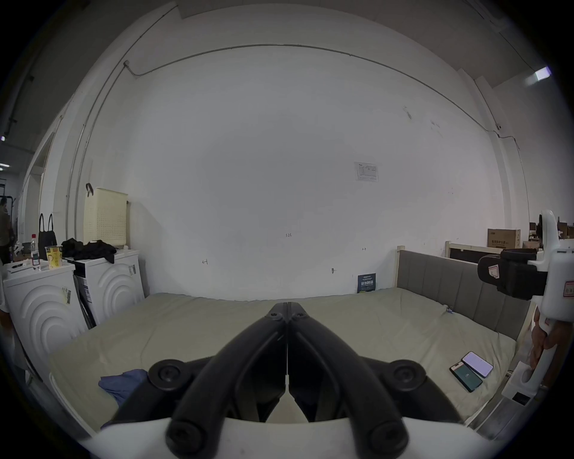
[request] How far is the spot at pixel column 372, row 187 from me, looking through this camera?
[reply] 1.28 m.
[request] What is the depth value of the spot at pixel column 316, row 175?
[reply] 1.24 m.
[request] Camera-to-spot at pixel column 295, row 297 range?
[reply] 1.23 m.
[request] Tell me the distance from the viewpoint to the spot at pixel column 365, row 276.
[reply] 1.27 m.
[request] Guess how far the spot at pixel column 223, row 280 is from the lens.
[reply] 1.19 m.
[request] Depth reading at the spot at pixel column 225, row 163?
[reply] 1.19 m.
